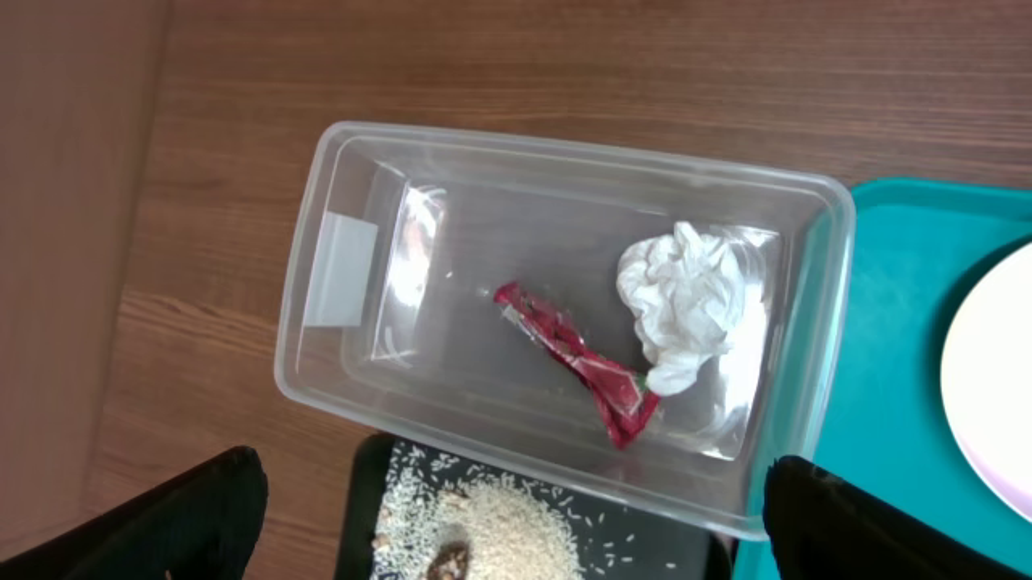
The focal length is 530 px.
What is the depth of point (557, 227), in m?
0.398
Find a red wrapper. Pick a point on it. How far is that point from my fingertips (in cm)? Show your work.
Where the fingertips would meet: at (512, 477), depth ≈ 9.5 cm
Red wrapper: at (624, 401), depth ≈ 35.3 cm
Forward = object depth − fingertip depth = 35.3 − 9.5 = 25.8 cm
Right of the fingertips ≈ 7.3 cm
Down from the fingertips ≈ 4.1 cm
Total distance = √(forward² + right² + down²) = √(25.8² + 7.3² + 4.1²) = 27.1 cm
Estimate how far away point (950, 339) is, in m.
0.304
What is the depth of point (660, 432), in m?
0.368
